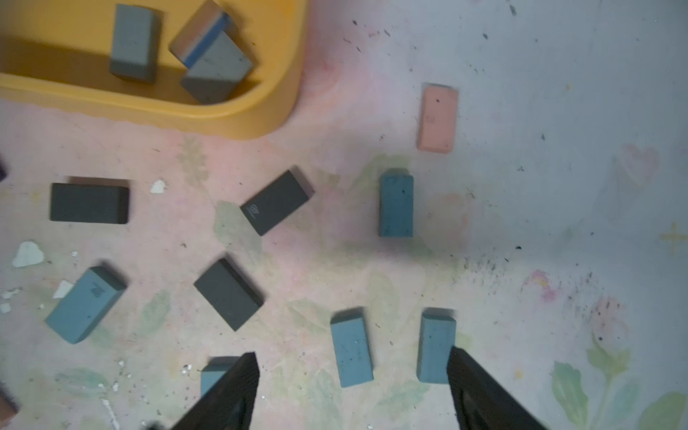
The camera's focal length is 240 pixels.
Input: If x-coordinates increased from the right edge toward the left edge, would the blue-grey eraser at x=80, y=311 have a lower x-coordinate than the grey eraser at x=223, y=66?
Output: no
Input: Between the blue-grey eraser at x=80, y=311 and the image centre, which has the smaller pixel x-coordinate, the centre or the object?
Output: the object
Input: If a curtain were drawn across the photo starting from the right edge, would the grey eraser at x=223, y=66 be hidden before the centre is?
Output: no
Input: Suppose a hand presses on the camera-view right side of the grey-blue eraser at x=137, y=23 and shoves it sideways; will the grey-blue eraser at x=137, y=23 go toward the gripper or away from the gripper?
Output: away from the gripper
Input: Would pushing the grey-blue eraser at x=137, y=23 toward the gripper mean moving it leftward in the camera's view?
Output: no
